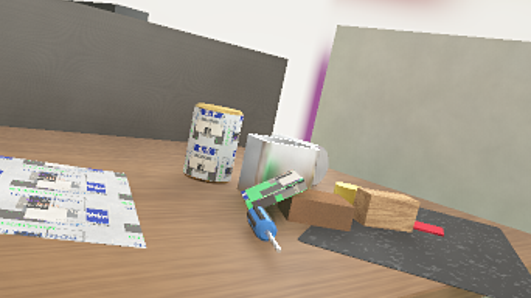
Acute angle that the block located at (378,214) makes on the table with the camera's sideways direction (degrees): 17
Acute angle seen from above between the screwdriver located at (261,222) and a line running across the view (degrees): 79
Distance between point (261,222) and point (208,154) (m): 0.256
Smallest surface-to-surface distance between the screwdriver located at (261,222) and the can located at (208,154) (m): 0.191
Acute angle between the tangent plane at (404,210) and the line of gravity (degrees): 0
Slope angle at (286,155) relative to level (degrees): 90
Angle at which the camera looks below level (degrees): 7
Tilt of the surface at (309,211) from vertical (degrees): 0
